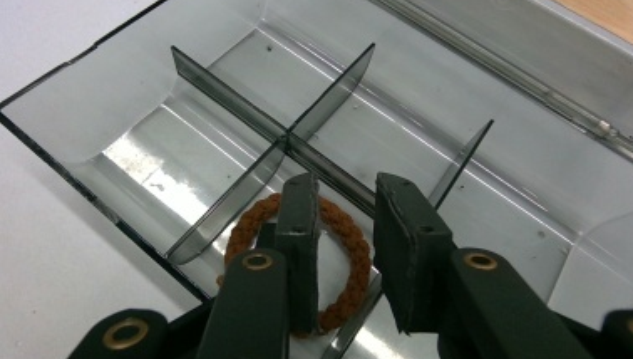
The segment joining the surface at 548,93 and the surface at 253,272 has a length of 4.9 inches.
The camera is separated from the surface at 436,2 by 8.3 inches.
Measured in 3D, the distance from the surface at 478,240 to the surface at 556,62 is 4.8 inches.
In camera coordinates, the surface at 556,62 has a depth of 7.9 inches.
